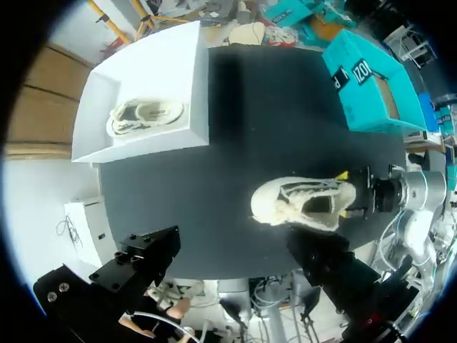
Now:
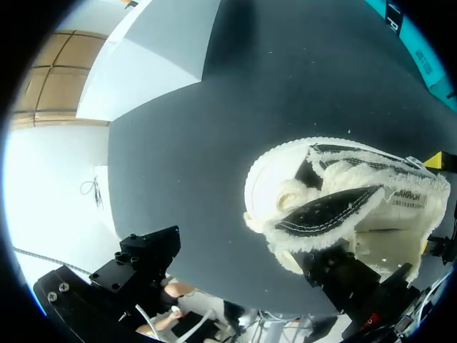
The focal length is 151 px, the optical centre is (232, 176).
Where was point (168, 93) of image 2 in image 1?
[180, 149]
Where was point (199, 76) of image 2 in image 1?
[207, 141]
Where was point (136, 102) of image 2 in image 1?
[147, 153]
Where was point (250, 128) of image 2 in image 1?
[245, 177]
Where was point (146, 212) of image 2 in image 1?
hidden
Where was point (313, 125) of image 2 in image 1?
[276, 172]
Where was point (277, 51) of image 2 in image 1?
[256, 127]
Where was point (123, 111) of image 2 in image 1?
[126, 157]
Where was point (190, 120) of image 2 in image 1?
[205, 172]
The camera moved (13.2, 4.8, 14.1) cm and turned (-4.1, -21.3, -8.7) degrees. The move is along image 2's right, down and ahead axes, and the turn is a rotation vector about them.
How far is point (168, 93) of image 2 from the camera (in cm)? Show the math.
Same point in image 1: (180, 149)
Lens distortion: too large to triangulate
Depth by eye ≈ 22.2 cm
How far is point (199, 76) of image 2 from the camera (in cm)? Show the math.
Same point in image 1: (207, 141)
Lens distortion: too large to triangulate
Depth by eye ≈ 18.7 cm
